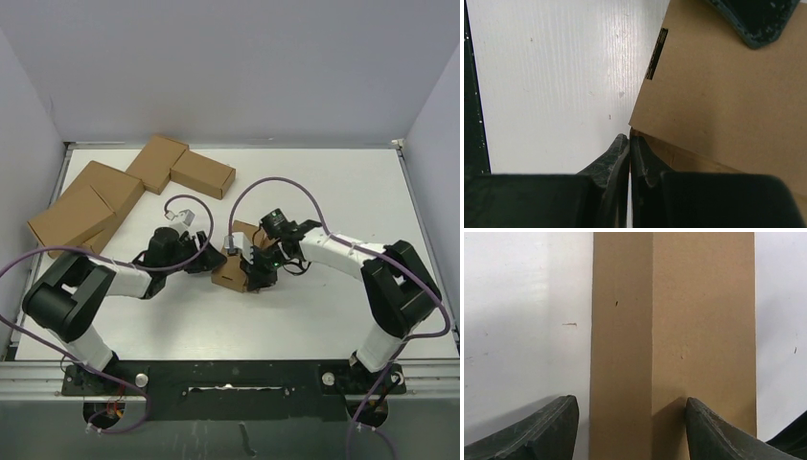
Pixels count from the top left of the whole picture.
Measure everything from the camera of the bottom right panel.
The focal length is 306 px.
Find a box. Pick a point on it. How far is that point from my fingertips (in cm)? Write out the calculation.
Where the fingertips would meet: pixel (627, 399), depth: about 15.0 cm
Box: pixel (671, 334), depth: about 14.4 cm
Forward = object depth - fingertip depth = 14.4 - 15.0 = -0.6 cm
Right of the fingertips: about 2.1 cm
Down from the fingertips: about -3.1 cm
Distance = sqrt(forward^2 + right^2 + down^2) = sqrt((-0.6)^2 + 2.1^2 + (-3.1)^2) = 3.8 cm
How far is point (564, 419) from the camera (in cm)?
12.4
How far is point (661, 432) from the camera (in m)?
0.14
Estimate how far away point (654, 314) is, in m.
0.14
